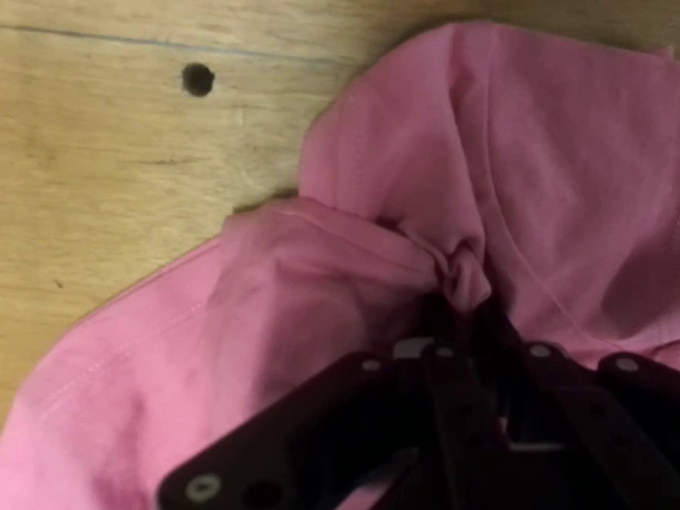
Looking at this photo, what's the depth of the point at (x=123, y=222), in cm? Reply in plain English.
Estimated at 17.3 cm.
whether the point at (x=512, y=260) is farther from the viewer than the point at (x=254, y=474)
Yes
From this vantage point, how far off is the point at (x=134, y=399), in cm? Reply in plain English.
18.5 cm, roughly.
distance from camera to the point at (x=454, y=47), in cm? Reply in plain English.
Estimated at 14.2 cm.
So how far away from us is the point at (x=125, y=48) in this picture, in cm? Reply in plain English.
Roughly 15.6 cm.
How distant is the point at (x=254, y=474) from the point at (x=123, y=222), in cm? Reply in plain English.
Somewhere around 11.3 cm.
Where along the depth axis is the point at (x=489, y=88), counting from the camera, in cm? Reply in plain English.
That's 14.5 cm.
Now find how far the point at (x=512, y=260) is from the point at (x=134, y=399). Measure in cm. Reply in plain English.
About 13.6 cm.
